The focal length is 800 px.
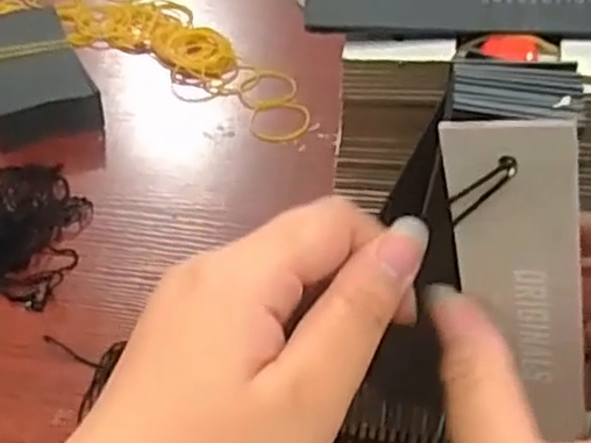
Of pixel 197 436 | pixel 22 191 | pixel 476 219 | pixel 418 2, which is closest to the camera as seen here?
pixel 197 436

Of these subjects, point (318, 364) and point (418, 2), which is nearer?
point (318, 364)

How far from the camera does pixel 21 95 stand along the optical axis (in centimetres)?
57.3

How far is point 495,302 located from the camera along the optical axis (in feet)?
0.759

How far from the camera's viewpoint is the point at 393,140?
251mm

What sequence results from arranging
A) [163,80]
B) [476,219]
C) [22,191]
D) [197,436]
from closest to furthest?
[197,436] → [476,219] → [22,191] → [163,80]

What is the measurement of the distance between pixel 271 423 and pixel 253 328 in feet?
0.081

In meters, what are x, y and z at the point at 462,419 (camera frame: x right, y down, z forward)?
(0.044, 0.053, 0.214)

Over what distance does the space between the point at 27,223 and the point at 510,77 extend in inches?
15.17

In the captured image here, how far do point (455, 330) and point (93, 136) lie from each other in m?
0.425

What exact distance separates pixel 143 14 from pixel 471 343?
554 mm

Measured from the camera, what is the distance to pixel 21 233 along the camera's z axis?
512mm

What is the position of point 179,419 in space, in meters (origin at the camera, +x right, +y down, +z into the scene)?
(-0.029, 0.049, 0.195)

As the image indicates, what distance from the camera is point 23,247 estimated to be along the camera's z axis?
1.657ft

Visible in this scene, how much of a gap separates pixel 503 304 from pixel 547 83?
0.062 meters

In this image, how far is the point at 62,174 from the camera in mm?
556

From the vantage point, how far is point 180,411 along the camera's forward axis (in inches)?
7.68

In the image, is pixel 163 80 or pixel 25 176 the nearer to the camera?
pixel 25 176

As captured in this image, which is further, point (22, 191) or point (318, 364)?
point (22, 191)

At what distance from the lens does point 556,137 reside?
0.195m

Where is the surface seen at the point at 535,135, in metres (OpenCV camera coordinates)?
(0.057, -0.020, 0.197)

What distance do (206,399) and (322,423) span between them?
0.107ft

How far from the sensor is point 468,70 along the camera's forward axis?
0.695ft
